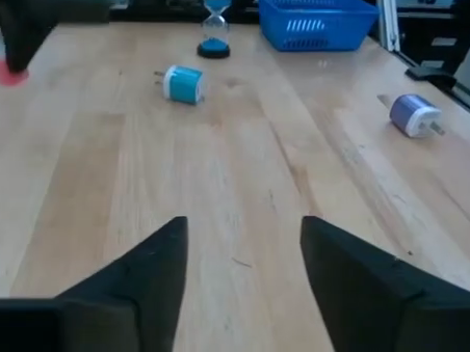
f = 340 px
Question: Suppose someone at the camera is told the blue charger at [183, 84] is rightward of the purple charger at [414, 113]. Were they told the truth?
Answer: no

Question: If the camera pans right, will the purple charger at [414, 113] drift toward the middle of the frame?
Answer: yes

